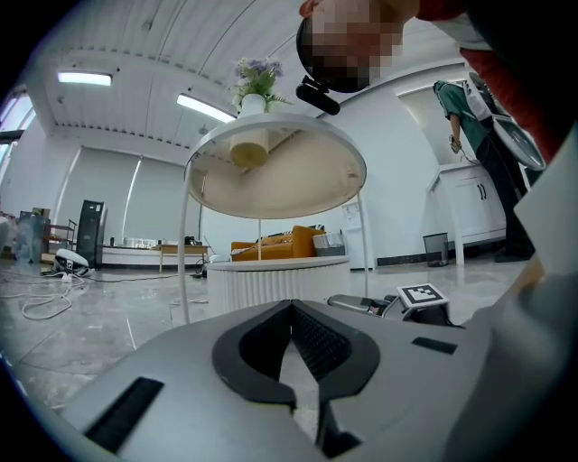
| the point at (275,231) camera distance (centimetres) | 258 |
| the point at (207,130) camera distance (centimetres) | 182 |
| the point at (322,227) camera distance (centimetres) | 196 |
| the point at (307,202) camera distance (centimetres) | 49 |
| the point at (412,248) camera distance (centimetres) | 125 |
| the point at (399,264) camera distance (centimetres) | 129 |
